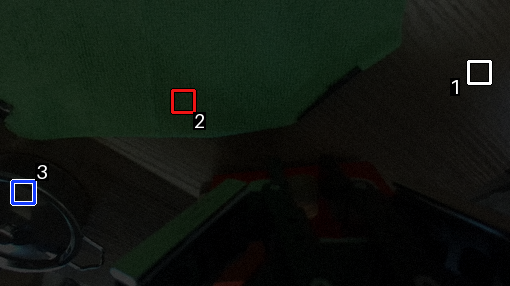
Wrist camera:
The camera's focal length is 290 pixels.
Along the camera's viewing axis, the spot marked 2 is 19 cm out.
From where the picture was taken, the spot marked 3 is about 19 cm away.
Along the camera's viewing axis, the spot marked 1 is 19 cm out.
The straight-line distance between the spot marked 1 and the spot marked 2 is 19 cm.
